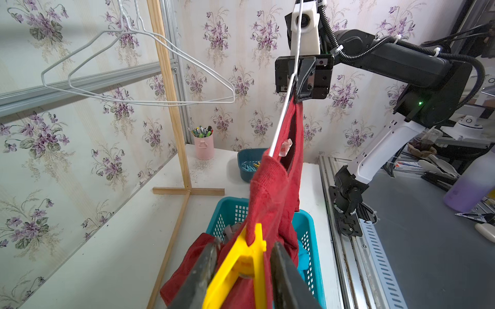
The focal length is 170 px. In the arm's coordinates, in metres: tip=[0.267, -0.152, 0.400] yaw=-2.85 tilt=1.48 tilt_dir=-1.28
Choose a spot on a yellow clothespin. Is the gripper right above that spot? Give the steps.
Yellow clothespin: pixel (243, 261)
Going straight down, the gripper lands at: (244, 250)
Offset right in the picture ≈ -0.001 m
Offset up in the picture ≈ -0.007 m
Picture right, in the arm's axes = (cos(yaw), sin(yaw)) = (cos(-2.85), sin(-2.85)) = (-0.958, -0.287)
Picture up, in the arm's axes = (-sin(yaw), cos(yaw)) = (0.287, -0.958)
Move = offset right × picture right + offset up × picture up = -0.001 × (-0.958, -0.287) + (-0.007) × (0.287, -0.958) = (-0.001, 0.007) m
Goal = tip + move = (0.267, -0.152) + (-0.001, 0.007) = (0.266, -0.145) m
Distance to move = √((-0.001)² + 0.007²) = 0.007 m
Lined up (within 0.02 m)? 0.007 < 0.02, so yes
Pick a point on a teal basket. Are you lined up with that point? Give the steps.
Teal basket: pixel (231, 211)
Going straight down, the gripper lands at: (244, 250)
Offset right in the picture ≈ -0.047 m
Offset up in the picture ≈ 0.294 m
Picture right, in the arm's axes = (cos(yaw), sin(yaw)) = (cos(-2.85), sin(-2.85)) = (-0.958, -0.287)
Picture up, in the arm's axes = (-sin(yaw), cos(yaw)) = (0.287, -0.958)
Move = offset right × picture right + offset up × picture up = -0.047 × (-0.958, -0.287) + 0.294 × (0.287, -0.958) = (0.129, -0.268) m
Goal = tip + move = (0.267, -0.152) + (0.129, -0.268) = (0.396, -0.420) m
Distance to move = √(0.129² + (-0.268)²) = 0.297 m
Lined up (within 0.02 m)? 0.297 ≥ 0.02, so no
